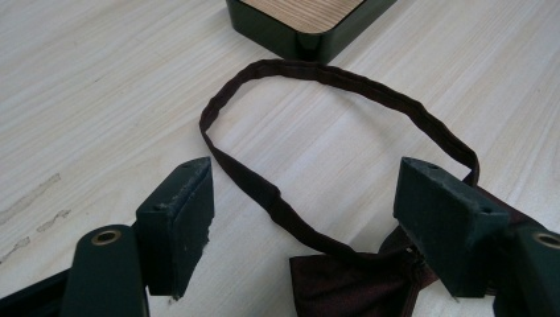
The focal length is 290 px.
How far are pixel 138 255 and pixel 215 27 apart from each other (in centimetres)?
22.0

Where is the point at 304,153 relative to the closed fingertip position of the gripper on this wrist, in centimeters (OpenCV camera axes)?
(0.5, -1.0, 6.3)

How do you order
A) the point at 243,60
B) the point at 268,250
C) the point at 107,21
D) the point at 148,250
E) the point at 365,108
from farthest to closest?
the point at 107,21 > the point at 243,60 > the point at 365,108 > the point at 268,250 > the point at 148,250

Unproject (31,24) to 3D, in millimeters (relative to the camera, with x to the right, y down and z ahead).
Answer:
(-217, -117, 249)

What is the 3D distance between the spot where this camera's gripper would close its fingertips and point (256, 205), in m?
0.056

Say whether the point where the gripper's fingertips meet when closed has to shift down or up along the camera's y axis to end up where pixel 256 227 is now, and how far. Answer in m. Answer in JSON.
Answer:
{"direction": "down", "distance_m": 0.030}

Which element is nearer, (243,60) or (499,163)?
(499,163)

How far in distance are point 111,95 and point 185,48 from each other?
0.217ft

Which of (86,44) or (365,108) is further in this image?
(86,44)

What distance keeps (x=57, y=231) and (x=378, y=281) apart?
0.172 meters

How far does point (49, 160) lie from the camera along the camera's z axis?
0.593ft

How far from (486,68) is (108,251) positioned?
9.90 inches

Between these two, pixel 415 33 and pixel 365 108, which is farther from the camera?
pixel 415 33

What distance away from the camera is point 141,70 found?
0.216 metres

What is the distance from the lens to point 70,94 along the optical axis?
20.7cm

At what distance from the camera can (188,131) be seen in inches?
7.39

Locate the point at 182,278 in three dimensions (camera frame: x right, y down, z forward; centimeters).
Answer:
(-2.5, 3.0, 7.3)

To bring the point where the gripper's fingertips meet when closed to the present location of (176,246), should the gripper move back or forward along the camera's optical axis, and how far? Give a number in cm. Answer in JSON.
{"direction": "back", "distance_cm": 4.5}

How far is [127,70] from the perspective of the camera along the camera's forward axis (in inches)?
8.53

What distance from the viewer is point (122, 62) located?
22.1 cm

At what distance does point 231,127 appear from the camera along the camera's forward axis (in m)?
0.188

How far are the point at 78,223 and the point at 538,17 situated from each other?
0.361 m

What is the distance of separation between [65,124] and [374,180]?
0.207 m

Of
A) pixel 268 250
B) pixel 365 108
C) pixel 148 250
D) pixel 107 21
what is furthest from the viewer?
pixel 107 21

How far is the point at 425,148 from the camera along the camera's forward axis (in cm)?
17.6

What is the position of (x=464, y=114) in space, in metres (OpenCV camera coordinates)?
(0.121, -0.029, 0.187)

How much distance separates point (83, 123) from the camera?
19.4cm
